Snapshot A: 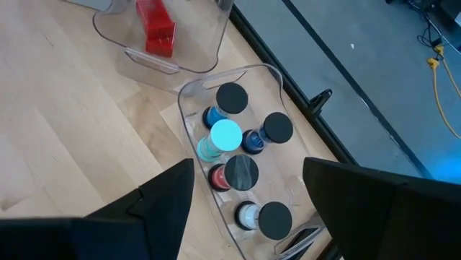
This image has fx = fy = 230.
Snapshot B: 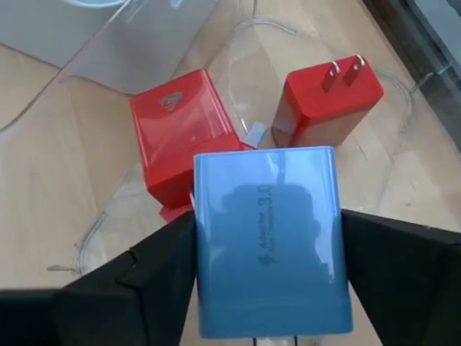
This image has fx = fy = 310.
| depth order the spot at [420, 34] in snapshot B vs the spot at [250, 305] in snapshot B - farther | the spot at [420, 34] in snapshot B |
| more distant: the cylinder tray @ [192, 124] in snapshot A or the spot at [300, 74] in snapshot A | the spot at [300, 74] in snapshot A |
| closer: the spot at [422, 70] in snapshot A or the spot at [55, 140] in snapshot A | the spot at [55, 140] in snapshot A |
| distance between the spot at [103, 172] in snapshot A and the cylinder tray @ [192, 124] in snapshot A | 0.155m |
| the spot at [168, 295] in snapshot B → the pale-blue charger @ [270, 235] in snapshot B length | 0.034m |
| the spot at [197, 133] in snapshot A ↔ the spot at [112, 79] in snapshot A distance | 0.166m |
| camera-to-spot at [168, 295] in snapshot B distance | 0.074m |
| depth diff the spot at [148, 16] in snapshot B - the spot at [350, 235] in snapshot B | 0.061m |
